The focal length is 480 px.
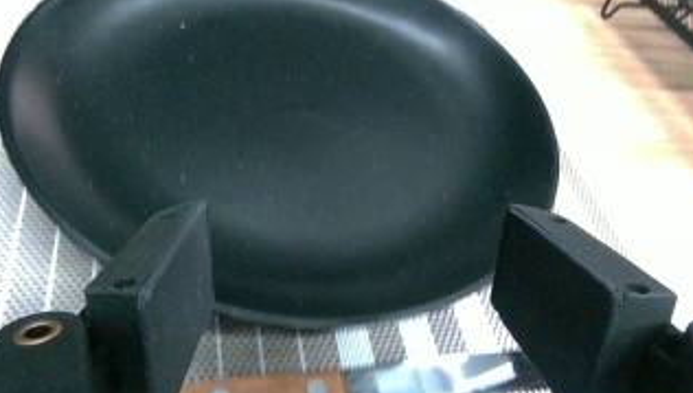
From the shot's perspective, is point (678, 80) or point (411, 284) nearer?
point (411, 284)

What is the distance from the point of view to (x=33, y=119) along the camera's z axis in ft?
0.501

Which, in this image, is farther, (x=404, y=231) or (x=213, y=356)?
(x=404, y=231)

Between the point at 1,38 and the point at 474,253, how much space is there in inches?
8.71

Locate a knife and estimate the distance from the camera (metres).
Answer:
[308,391], 0.130 metres

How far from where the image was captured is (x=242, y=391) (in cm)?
12.5

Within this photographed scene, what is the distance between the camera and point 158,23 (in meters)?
0.218

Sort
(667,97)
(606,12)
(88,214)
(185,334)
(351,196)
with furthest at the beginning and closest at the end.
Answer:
(606,12) > (667,97) > (351,196) > (88,214) > (185,334)

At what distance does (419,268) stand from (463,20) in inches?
5.80

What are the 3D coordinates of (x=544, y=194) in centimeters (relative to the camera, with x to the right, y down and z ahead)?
(7.2, -0.1, 17.8)

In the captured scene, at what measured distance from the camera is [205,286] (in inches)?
3.70

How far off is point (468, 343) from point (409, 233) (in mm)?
43

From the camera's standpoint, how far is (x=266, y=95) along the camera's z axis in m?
0.208

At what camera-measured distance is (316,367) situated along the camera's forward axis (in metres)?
0.145

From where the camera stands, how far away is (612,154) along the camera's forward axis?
9.85 inches

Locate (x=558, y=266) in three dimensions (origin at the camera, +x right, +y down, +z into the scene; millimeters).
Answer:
(37, 12, 86)

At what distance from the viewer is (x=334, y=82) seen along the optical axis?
0.224 meters

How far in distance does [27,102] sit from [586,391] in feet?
0.585

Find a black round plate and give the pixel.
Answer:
[286, 132]
